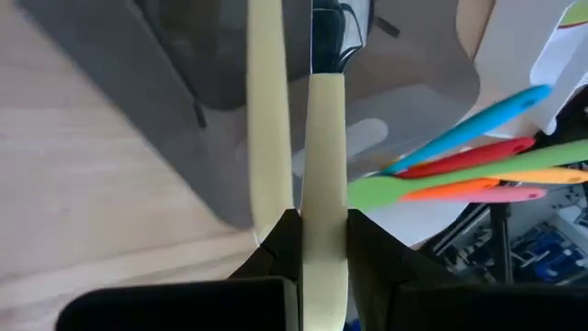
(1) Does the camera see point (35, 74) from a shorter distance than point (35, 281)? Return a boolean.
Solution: True
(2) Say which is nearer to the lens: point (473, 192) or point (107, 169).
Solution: Point (107, 169).
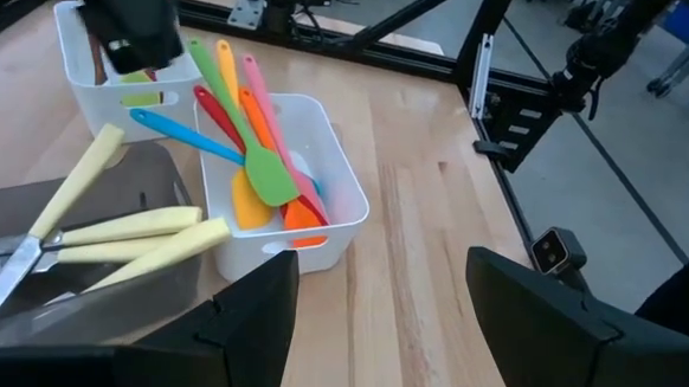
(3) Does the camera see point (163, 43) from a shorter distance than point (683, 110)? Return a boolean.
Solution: True
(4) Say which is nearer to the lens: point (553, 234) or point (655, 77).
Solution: Point (553, 234).
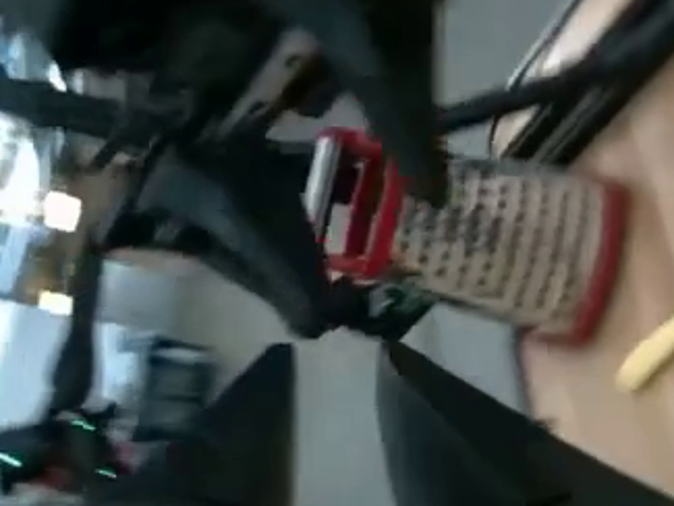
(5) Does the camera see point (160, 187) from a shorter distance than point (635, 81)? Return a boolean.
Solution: True
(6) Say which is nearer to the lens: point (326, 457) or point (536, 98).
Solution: Point (536, 98).
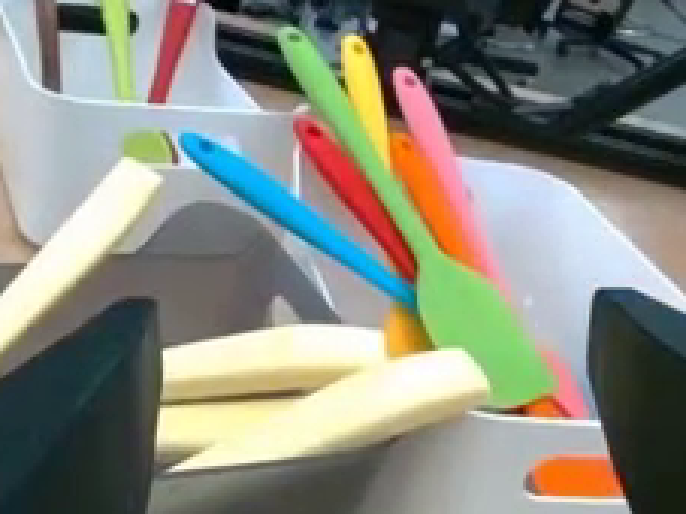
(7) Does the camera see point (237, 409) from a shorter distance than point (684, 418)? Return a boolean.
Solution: False
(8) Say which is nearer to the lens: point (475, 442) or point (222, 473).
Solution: Point (222, 473).
